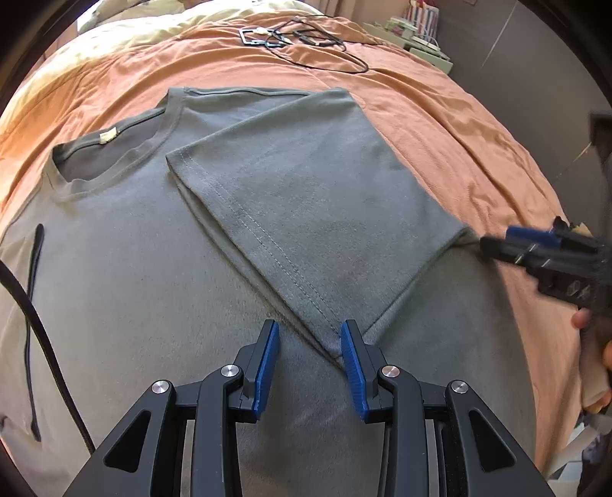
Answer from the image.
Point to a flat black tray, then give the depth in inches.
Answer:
I don't see any flat black tray in this image.
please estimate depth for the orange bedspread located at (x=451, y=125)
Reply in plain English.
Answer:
Roughly 9.5 inches.
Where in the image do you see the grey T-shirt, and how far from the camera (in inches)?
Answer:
(x=126, y=289), 4.5 inches
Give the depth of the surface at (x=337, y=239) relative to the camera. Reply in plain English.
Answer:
Maybe 5.5 inches.
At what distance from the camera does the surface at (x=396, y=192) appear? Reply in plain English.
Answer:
6.3 inches.
